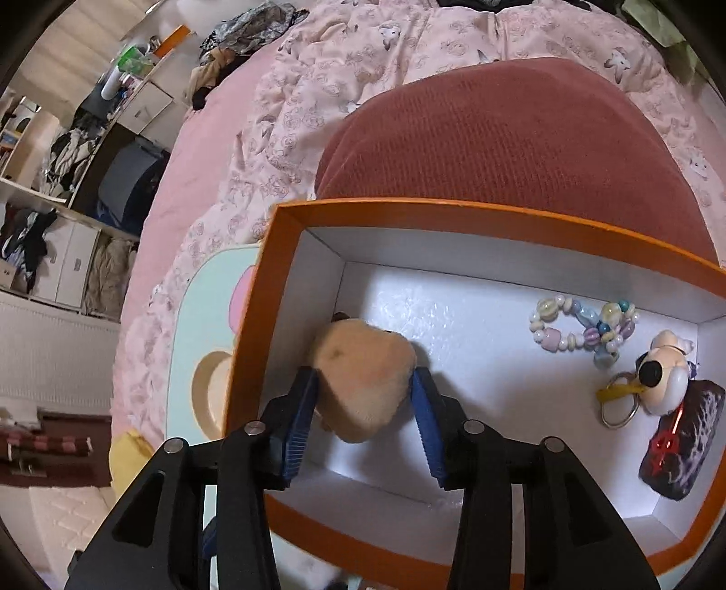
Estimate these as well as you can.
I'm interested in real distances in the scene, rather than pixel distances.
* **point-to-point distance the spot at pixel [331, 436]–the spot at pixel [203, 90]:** 1317 millimetres
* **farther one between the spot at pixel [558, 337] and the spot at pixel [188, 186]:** the spot at pixel [188, 186]
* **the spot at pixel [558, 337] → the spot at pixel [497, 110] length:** 134 millimetres
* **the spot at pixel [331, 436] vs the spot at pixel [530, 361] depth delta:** 30 millimetres
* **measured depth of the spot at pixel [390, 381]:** 111 millimetres
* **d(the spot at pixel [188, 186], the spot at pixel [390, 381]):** 794 millimetres
